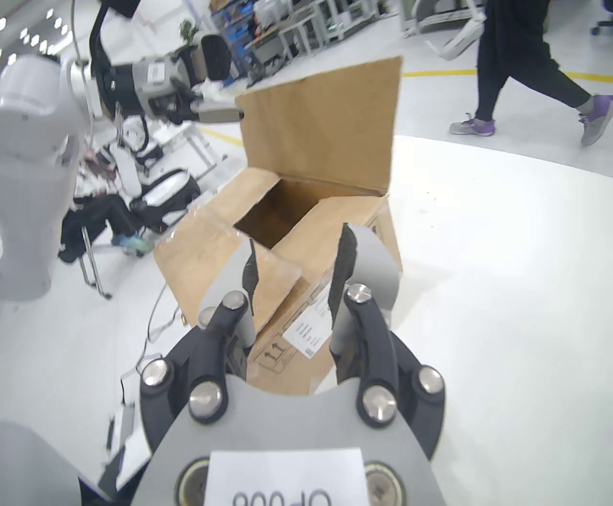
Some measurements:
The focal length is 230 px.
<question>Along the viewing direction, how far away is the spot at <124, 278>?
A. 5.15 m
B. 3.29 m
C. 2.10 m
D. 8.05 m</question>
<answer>C.</answer>
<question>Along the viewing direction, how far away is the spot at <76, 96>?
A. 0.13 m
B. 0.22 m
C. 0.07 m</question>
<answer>B.</answer>
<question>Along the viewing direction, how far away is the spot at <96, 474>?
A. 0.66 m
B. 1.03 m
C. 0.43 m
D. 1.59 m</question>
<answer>B.</answer>
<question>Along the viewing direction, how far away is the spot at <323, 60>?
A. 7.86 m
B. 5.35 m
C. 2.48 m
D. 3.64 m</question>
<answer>D.</answer>
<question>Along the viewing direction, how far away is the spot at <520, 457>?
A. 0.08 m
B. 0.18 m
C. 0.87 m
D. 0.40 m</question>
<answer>B.</answer>
